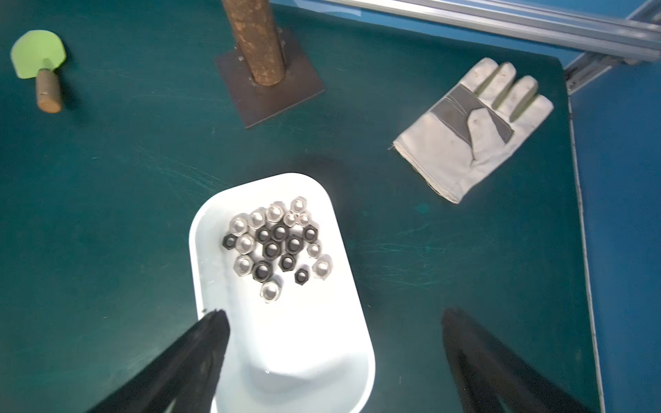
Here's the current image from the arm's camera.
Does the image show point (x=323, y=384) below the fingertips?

yes

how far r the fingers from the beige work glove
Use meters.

0.399 m

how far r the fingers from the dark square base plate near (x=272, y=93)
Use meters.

0.376 m

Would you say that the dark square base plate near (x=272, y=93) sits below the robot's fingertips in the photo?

no

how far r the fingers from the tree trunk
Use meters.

0.339 m

